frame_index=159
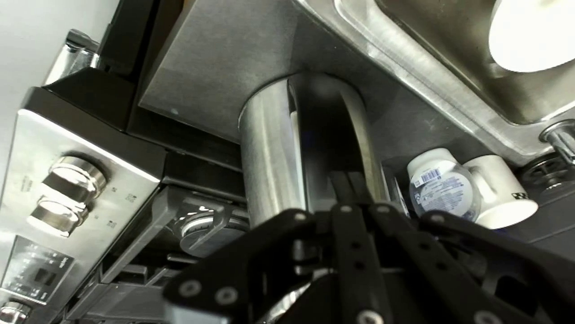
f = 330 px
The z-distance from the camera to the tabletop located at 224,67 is 33 cm.
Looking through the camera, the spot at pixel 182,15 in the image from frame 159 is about 30 cm away.
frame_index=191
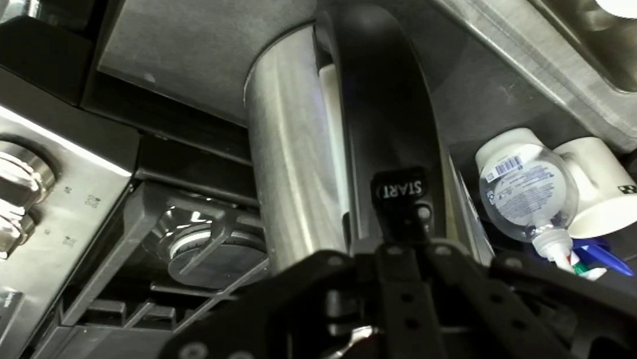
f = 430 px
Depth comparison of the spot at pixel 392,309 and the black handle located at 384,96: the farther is the black handle located at 384,96.
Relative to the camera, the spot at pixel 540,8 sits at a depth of 33 cm.
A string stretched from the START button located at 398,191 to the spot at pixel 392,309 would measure 8 cm.
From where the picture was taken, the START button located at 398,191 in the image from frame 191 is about 17 cm away.
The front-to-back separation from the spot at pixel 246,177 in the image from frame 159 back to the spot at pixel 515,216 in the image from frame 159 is 13 cm.
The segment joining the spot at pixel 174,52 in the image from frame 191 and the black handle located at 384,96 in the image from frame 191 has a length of 20 cm.
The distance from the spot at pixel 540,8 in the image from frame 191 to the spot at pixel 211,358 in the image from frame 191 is 36 cm.
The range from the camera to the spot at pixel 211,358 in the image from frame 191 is 8 cm.
